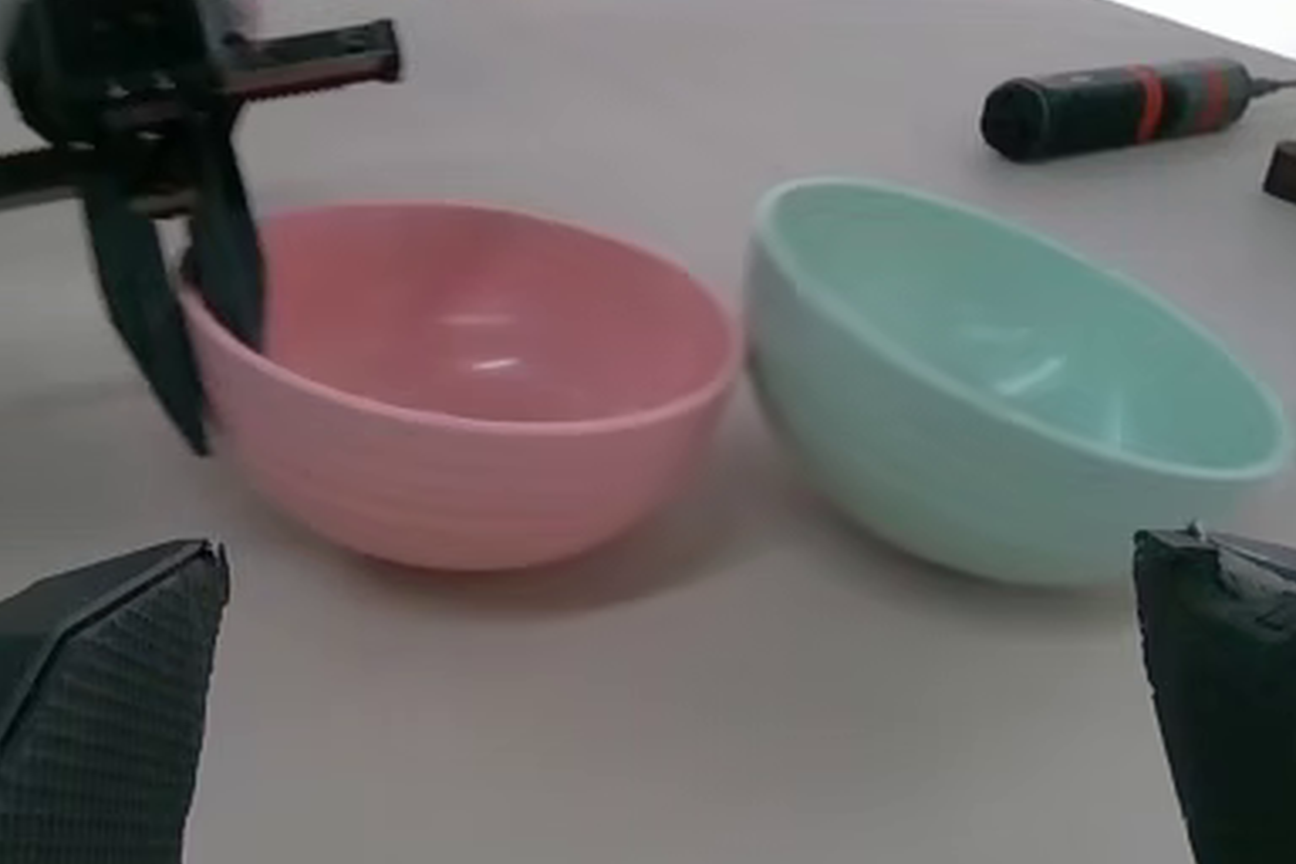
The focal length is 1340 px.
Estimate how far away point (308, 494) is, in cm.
28.7
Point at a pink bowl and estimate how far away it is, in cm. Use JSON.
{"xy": [487, 386], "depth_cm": 36.0}
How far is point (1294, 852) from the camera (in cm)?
7.7
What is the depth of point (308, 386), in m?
0.271
